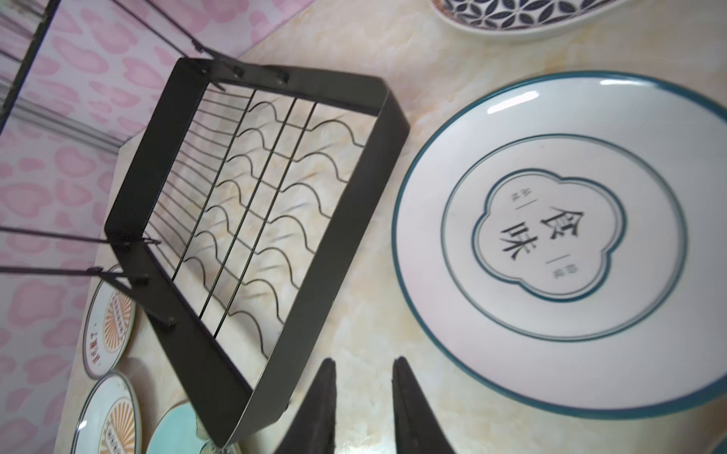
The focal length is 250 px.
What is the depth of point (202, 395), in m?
0.224
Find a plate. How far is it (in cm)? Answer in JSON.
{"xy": [561, 249], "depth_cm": 16.9}
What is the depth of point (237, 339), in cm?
30.9
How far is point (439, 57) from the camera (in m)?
0.250
